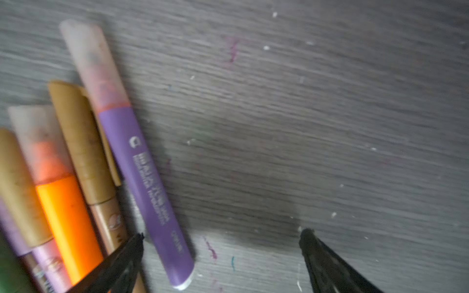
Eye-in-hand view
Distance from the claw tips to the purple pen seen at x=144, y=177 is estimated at fifty-five millimetres.
